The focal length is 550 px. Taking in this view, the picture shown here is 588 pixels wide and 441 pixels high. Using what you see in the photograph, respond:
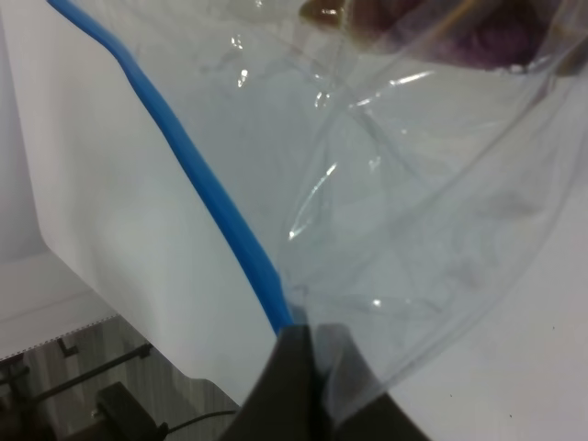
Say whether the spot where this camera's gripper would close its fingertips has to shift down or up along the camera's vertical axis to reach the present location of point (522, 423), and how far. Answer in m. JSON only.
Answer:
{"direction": "down", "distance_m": 0.067}

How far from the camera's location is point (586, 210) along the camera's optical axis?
22.9 centimetres

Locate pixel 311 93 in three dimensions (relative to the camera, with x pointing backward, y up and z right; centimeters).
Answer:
(-33.0, 7.8, 1.2)

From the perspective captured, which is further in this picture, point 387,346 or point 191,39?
point 191,39

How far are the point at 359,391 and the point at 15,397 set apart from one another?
4.083 metres

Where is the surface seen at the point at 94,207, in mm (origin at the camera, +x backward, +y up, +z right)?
(-617, 19, -219)

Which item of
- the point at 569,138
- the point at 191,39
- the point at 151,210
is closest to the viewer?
the point at 569,138

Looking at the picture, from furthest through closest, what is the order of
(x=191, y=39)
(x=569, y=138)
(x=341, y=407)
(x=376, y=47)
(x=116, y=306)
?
(x=116, y=306) → (x=191, y=39) → (x=376, y=47) → (x=569, y=138) → (x=341, y=407)

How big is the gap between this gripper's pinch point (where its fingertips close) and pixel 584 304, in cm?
17.0

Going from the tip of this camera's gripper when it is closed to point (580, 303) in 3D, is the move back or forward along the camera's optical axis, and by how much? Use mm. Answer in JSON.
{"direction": "forward", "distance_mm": 120}

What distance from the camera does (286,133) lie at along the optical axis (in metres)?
0.356

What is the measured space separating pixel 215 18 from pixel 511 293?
0.863ft

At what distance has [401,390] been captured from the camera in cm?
32.9

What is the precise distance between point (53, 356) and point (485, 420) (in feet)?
11.241

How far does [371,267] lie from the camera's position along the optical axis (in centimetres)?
32.1

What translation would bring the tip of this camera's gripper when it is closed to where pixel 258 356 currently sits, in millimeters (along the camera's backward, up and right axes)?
(-319, -74, -31)

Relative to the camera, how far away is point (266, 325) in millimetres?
422

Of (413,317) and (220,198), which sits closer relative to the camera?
(413,317)

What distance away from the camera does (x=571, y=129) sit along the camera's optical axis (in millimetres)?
228

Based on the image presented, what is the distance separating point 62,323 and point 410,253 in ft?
4.172

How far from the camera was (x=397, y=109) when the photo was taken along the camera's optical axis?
0.286 m

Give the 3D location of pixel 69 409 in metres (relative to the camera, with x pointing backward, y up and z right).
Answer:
(-3.068, -1.016, -1.222)

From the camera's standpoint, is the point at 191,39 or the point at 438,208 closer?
the point at 438,208

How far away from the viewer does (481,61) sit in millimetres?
247

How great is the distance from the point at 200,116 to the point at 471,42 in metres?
0.231

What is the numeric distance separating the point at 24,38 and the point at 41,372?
342.3 centimetres

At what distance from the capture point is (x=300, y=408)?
0.279 ft
